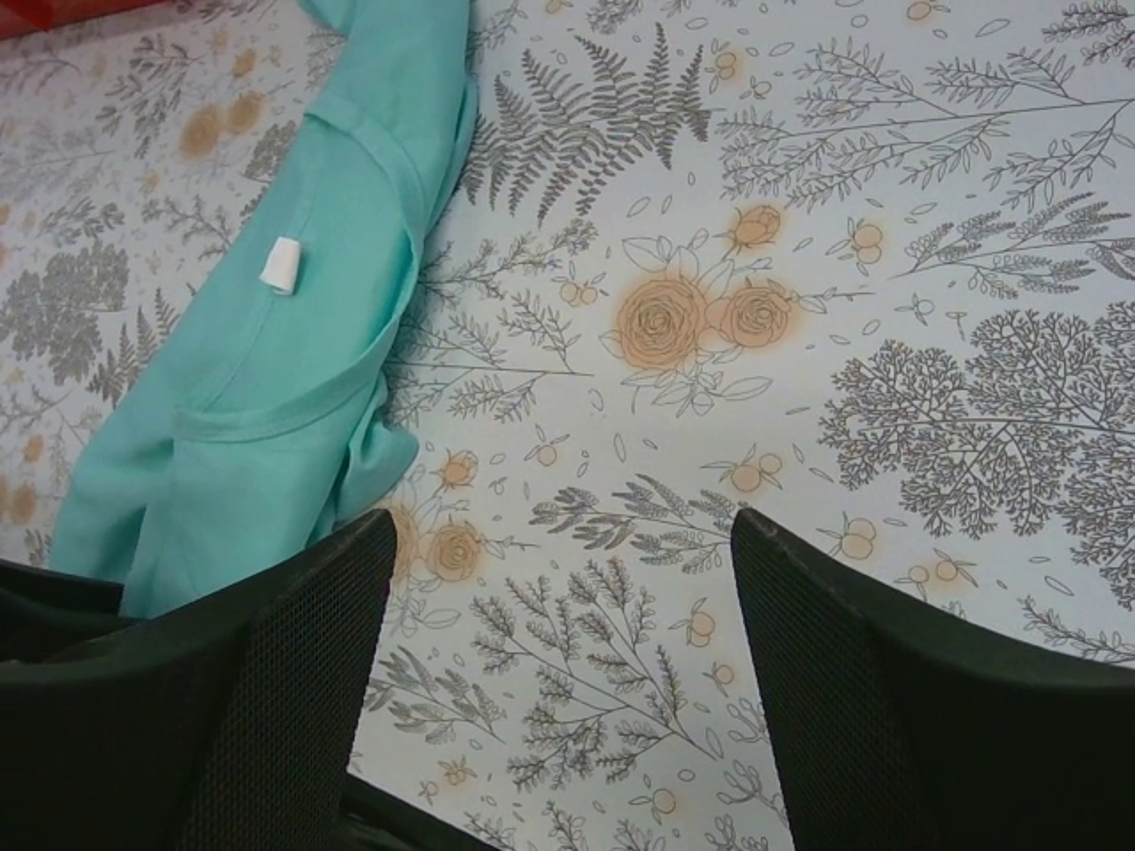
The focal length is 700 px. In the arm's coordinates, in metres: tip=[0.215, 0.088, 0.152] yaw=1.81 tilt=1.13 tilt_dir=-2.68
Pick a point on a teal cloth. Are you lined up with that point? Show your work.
Teal cloth: pixel (250, 444)
Going straight down, the gripper lands at: (718, 548)
Offset right in the image ~ -0.201 m
Offset up in the image ~ 0.047 m
Image right, in the arm's axes = (cos(yaw), sin(yaw)) = (cos(1.81), sin(1.81)) = (-0.237, 0.972)
Image up, in the arm's axes = (-sin(yaw), cos(yaw)) = (-0.972, -0.237)
Move = offset right * image right + offset up * image up = -0.201 * (-0.237, 0.972) + 0.047 * (-0.972, -0.237) = (0.002, -0.207) m
Target = tip + move = (0.215, 0.088) + (0.002, -0.207) = (0.217, -0.119) m
Distance to move = sqrt(0.002**2 + (-0.207)**2) = 0.207 m
Lined up (within 0.02 m)? 0.207 >= 0.02, so no
